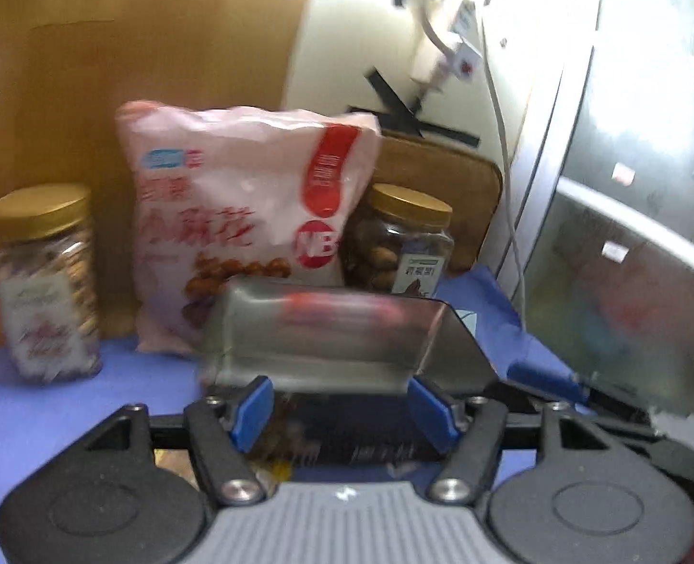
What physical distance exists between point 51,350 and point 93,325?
4.6 cm

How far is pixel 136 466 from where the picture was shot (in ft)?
0.196

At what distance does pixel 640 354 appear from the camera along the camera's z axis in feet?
1.273

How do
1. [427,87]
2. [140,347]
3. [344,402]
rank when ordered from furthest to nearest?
[427,87], [140,347], [344,402]

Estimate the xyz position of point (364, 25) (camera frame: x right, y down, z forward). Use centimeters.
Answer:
(2.0, -28.8, 32.5)

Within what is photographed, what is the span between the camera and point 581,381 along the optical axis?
0.195m

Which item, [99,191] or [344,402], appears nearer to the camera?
[344,402]

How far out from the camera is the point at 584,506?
0.044m

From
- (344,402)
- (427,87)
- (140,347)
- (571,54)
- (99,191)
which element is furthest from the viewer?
(571,54)

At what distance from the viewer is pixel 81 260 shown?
0.221 m

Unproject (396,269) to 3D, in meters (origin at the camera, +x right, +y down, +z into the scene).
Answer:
(0.051, -0.013, 0.363)

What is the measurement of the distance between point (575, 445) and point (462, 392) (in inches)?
5.96

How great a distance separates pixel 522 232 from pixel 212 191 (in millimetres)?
495

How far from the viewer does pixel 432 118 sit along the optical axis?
0.427m

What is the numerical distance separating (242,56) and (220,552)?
0.359 meters

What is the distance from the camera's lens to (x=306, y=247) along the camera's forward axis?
0.314m

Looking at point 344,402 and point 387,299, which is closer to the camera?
point 344,402

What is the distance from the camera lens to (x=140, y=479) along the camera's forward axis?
5.5cm

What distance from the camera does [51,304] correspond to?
8.01 inches

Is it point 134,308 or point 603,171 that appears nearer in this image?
point 134,308

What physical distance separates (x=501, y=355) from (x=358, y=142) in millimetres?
302

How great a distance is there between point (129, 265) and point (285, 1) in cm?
30.2

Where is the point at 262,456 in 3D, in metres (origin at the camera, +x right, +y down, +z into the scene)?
(-0.058, 0.118, 0.218)
